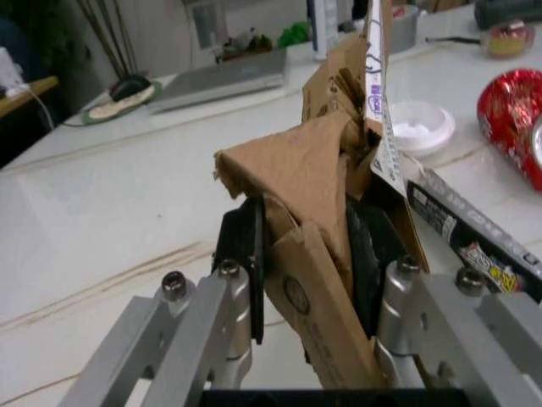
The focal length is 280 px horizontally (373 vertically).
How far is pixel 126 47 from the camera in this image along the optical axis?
227.8 cm

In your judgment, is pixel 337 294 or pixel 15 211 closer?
pixel 337 294

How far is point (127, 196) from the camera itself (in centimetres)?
40.0

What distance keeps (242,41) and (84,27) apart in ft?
5.12

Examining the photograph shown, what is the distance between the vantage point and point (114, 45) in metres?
2.23

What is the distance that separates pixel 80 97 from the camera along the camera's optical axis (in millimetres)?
2613

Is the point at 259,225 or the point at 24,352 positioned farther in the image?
the point at 24,352

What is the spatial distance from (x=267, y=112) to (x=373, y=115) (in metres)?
0.38

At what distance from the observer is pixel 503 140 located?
0.936 feet

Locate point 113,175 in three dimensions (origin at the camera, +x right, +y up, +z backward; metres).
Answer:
(-0.259, 0.037, -0.453)

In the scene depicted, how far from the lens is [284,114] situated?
468mm

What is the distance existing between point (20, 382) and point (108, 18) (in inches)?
100.86

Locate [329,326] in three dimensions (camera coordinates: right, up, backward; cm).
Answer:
(2.2, -3.3, -10.0)

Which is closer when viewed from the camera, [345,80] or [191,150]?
[345,80]

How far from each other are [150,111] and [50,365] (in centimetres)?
47.4

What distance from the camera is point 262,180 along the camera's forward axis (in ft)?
0.39

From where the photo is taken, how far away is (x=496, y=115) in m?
0.29

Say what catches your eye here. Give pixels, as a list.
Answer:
- cardboard (326, 213)
